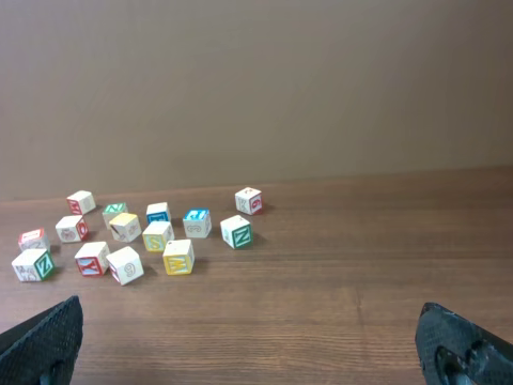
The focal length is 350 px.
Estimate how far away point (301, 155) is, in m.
0.616
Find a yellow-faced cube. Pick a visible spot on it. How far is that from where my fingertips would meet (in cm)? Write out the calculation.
Where the fingertips would meet: at (249, 319), depth ~ 9.5 cm
Yellow-faced cube: at (179, 255), depth ~ 40.8 cm
Ahead = object depth - fingertip depth = 40.8 - 9.5 = 31.3 cm
Right of the fingertips ~ -8.3 cm
Down from the fingertips ~ 3.9 cm
Total distance = sqrt(ahead**2 + right**2 + down**2) = sqrt(31.3**2 + (-8.3)**2 + 3.9**2) = 32.6 cm
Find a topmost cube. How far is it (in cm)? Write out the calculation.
Position in the image: (249, 197)
Opposite edges: (235, 201), (262, 201)
Apparent span = 262 - 235 = 27 px
Actual span ~ 4.1 cm
Distance from the camera = focal length * actual span / apparent span = 350 * 4.1 / 27 = 53.1 cm
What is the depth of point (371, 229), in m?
0.463
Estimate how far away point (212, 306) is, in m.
0.365
